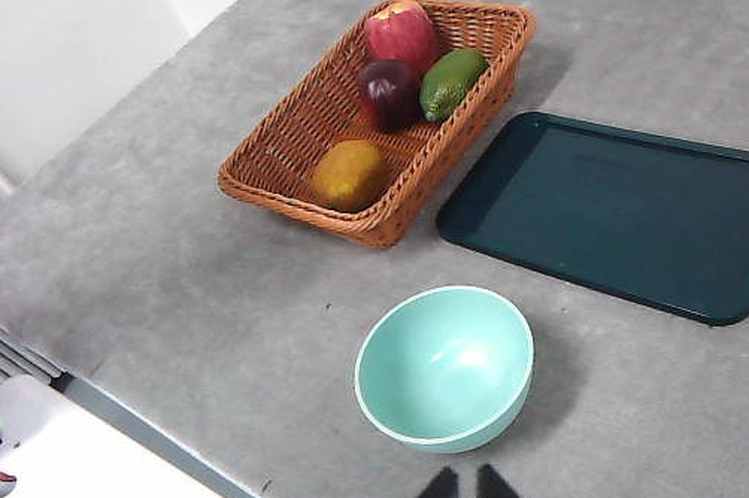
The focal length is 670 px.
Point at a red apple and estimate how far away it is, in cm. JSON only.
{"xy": [400, 32], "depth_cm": 64.6}
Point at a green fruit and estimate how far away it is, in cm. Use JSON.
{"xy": [454, 75], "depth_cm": 60.6}
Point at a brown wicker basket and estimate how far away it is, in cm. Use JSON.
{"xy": [267, 172], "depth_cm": 63.5}
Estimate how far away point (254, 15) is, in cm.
89.8
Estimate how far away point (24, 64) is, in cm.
131.5
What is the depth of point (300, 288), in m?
0.58
